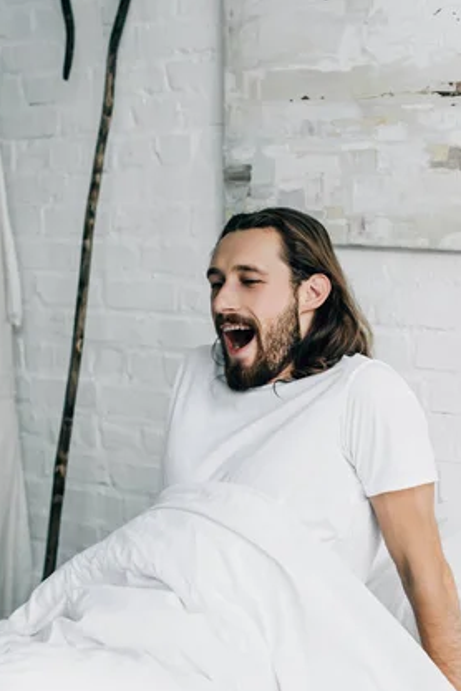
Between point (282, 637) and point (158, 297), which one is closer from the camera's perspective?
point (282, 637)

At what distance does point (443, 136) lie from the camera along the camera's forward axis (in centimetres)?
236

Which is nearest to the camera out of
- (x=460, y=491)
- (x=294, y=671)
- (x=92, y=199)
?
(x=294, y=671)

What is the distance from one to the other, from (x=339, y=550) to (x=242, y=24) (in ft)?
4.15

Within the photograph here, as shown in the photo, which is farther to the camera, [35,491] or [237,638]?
[35,491]

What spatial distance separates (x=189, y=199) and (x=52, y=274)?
490 mm

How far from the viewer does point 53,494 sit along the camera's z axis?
9.54 ft

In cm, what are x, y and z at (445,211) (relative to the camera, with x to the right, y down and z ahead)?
(41, -26, 237)

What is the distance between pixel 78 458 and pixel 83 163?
2.41ft

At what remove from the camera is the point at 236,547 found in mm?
1786

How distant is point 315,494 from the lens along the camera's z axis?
188cm

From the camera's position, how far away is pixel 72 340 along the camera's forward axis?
10.1 ft

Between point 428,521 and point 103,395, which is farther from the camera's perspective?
point 103,395

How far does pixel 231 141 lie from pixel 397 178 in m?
0.43

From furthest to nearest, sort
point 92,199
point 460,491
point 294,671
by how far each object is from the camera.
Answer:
1. point 92,199
2. point 460,491
3. point 294,671

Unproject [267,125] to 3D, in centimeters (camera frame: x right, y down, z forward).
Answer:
(8, -47, 264)

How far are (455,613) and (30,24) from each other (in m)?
1.94

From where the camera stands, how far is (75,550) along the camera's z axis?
10.4 ft

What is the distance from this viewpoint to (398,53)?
241 centimetres

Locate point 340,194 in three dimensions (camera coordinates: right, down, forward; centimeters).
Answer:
(22, -31, 253)

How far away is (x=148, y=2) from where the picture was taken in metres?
2.86

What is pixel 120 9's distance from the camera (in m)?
2.84

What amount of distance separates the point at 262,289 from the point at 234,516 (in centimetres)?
43
